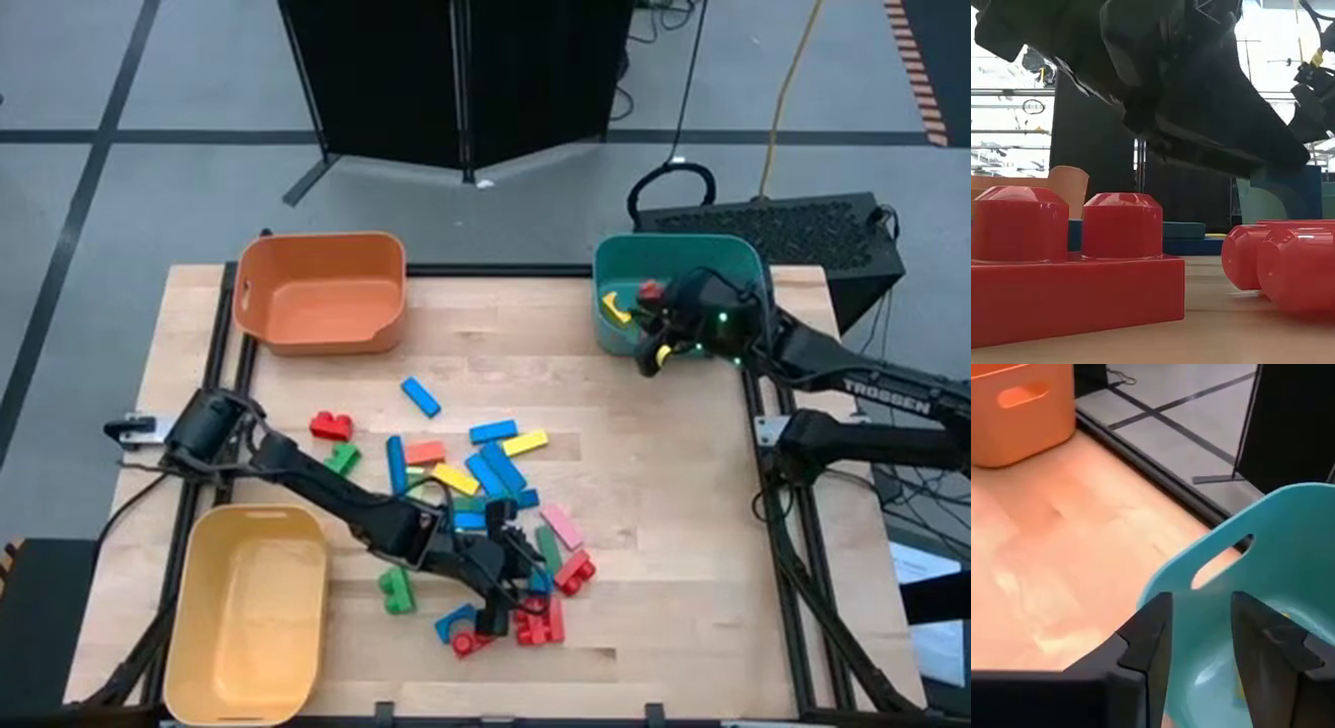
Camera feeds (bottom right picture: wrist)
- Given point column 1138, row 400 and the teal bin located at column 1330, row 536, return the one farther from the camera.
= point column 1138, row 400
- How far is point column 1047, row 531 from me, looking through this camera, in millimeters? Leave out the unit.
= 362
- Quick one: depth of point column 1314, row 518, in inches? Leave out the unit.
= 9.1
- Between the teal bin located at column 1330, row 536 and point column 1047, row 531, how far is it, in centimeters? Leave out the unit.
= 27.6
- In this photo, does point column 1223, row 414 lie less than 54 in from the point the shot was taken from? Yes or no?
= No.
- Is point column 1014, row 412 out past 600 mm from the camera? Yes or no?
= No.
